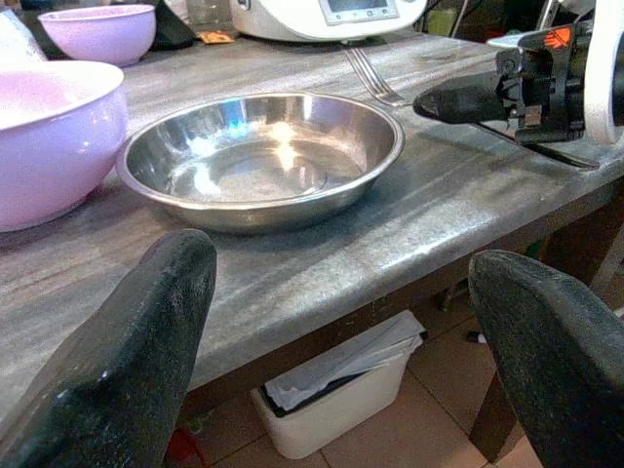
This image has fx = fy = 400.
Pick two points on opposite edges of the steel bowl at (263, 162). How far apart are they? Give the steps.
True span ≈ 14.2 cm
Edge pixels: (121, 177), (401, 149)
Span in the image = √((401 - 121)² + (177 - 149)²) = 281 px
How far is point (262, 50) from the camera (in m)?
0.539
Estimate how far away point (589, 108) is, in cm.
19.0
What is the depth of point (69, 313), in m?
0.159
